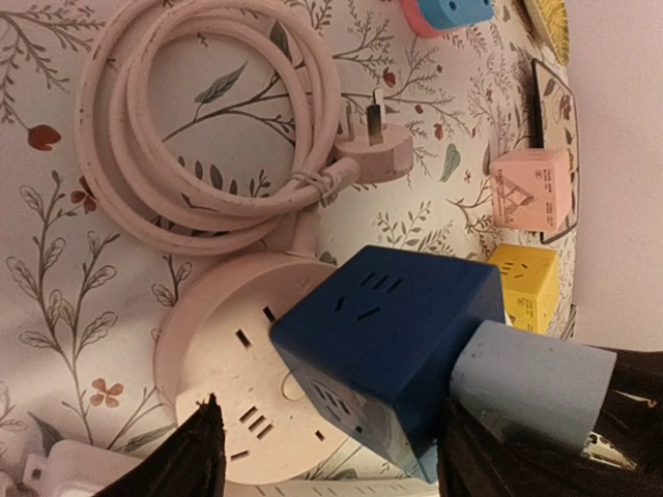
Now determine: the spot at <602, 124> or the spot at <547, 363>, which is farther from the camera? The spot at <602, 124>
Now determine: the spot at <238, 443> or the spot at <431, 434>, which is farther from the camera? The spot at <238, 443>
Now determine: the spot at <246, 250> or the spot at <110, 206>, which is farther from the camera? The spot at <246, 250>
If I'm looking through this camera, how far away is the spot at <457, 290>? ~99mm
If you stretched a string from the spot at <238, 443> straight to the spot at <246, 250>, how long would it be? ~78mm
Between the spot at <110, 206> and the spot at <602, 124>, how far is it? ~697mm
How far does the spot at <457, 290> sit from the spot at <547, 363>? ~34mm
